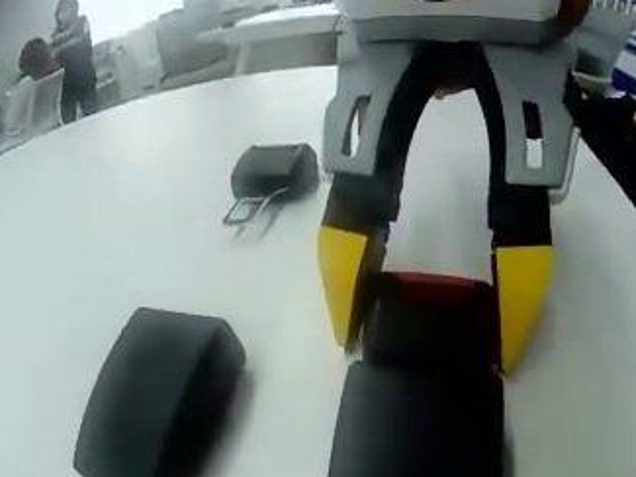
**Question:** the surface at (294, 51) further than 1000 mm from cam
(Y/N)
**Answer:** Y

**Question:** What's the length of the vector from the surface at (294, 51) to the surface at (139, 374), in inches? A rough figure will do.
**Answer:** about 88 in

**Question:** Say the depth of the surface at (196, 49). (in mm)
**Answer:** about 3240 mm

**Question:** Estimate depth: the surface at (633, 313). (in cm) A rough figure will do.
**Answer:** about 16 cm

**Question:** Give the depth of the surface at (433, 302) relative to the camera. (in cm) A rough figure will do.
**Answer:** about 15 cm

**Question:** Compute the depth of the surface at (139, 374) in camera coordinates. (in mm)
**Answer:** about 139 mm

